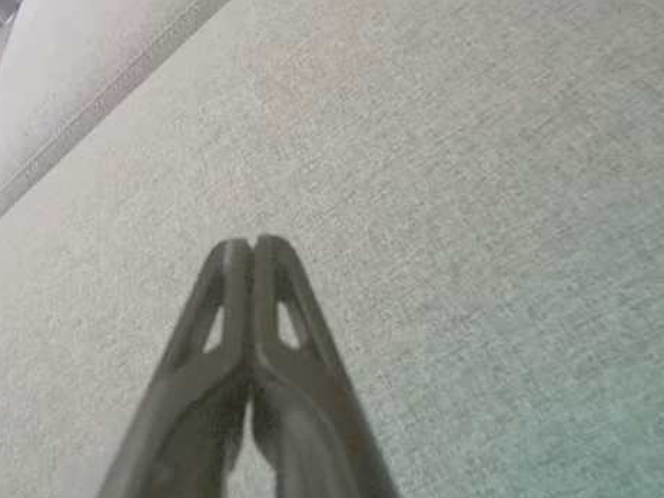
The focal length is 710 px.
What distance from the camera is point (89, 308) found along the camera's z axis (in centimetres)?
28.0

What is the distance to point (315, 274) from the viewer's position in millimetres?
210

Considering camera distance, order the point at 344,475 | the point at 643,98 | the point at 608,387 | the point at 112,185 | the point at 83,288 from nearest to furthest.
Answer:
the point at 344,475, the point at 608,387, the point at 643,98, the point at 83,288, the point at 112,185

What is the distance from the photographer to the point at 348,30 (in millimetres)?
275

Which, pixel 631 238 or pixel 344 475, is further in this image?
pixel 631 238

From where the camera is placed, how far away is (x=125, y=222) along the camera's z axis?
0.30 metres

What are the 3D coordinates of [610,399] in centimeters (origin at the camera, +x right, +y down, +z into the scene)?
(5.5, 3.0, 14.9)

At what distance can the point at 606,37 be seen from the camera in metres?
0.19

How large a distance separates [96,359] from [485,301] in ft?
0.50

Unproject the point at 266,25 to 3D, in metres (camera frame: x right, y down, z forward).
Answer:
(-0.031, -0.107, 0.330)

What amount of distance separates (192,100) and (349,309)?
0.18 metres

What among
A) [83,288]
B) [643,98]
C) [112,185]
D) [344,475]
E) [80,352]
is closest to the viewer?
[344,475]

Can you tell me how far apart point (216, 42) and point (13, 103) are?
43.2 cm

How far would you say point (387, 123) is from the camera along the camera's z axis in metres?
0.23

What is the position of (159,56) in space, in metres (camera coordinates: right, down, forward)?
(-0.154, -0.172, 0.608)

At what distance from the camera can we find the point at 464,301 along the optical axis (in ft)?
0.58

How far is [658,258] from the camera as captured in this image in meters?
0.16

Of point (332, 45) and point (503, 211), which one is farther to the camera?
point (332, 45)

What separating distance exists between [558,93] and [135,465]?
0.526ft

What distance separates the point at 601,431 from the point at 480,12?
0.459 ft

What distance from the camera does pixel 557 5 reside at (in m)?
0.21

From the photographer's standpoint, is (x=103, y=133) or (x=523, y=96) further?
(x=103, y=133)

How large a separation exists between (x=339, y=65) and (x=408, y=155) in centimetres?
6.7
